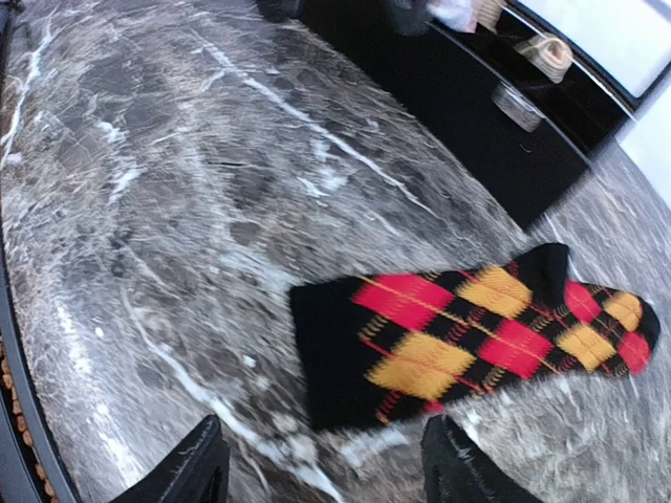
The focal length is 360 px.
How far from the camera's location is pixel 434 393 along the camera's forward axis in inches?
6.16

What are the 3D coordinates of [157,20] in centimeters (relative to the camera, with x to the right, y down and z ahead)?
(-16.8, -23.2, 28.1)

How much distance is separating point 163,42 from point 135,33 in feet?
0.128

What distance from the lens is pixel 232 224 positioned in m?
0.184

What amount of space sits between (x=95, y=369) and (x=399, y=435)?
0.140 meters

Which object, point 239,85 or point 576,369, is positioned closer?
point 576,369

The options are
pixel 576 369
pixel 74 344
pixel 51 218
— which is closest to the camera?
pixel 74 344

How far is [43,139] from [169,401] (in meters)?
0.192

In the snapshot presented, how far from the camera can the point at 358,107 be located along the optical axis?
263 millimetres

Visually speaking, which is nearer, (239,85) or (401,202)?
(401,202)

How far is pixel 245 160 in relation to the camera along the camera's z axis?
0.208 m

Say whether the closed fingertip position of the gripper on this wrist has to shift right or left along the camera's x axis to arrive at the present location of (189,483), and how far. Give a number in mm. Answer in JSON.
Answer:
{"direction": "left", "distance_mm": 29}

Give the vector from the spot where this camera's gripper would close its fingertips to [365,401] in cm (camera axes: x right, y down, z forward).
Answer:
(1.7, 1.5, 5.6)

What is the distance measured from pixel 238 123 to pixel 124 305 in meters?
0.139

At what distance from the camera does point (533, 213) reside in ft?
0.737

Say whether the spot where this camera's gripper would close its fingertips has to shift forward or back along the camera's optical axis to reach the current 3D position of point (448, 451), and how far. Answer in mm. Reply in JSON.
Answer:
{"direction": "back", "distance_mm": 21}

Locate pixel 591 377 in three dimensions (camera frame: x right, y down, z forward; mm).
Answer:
(181, 85, 188)

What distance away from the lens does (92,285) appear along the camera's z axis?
148mm

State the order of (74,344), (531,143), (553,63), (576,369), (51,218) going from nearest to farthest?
(74,344)
(51,218)
(576,369)
(531,143)
(553,63)

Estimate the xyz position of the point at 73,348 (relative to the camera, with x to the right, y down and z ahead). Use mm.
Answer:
(-114, 44, 131)

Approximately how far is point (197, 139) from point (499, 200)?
0.707ft

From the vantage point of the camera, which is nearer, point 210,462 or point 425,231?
point 210,462

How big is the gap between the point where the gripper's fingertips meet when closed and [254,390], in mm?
60

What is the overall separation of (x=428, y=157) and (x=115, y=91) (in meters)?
0.238

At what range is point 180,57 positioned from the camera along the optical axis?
9.95 inches

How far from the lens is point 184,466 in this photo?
0.065 m

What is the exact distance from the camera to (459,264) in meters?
0.206
